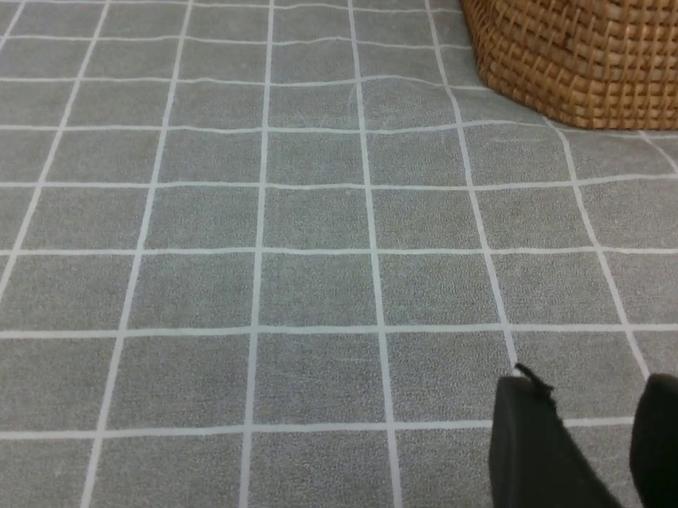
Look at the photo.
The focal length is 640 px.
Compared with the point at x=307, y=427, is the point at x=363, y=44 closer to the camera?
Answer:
No
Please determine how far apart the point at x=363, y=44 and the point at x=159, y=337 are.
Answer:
Approx. 21.8 centimetres
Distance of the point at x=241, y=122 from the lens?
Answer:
Approx. 31.5 centimetres
